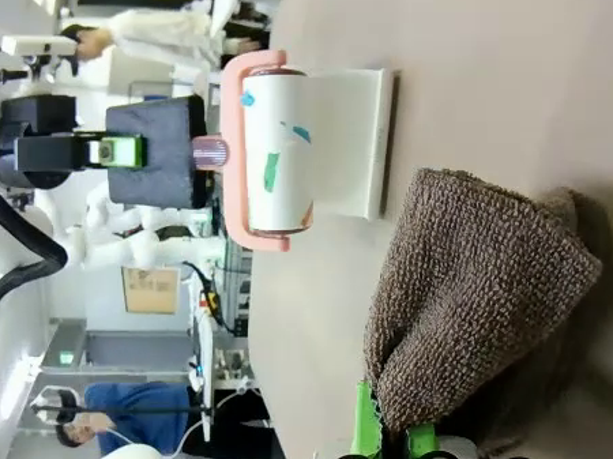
what is distance of the spot at pixel (224, 300) to the camera
Answer:
Around 206.4 cm.
If you measured straight from the spot at pixel (323, 376) to the spot at pixel (484, 296) with a ruler, what would you get?
Answer:
Around 36.1 cm.
Give the depth of the spot at pixel (128, 139) relative to the camera.
Answer:
Around 34.2 cm.
